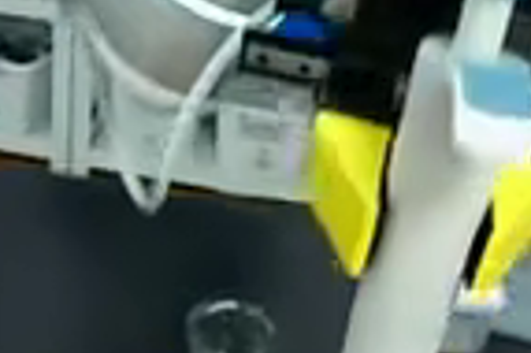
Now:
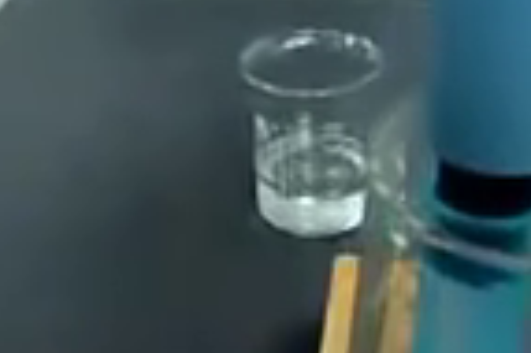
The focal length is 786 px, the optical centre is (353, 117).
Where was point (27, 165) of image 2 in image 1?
[24, 350]
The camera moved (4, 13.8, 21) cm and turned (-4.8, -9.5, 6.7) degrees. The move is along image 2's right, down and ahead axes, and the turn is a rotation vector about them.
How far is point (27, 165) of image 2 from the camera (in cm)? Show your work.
Same point in image 1: (24, 350)
Lens distortion: too large to triangulate
Estimated depth ≈ 42.7 cm
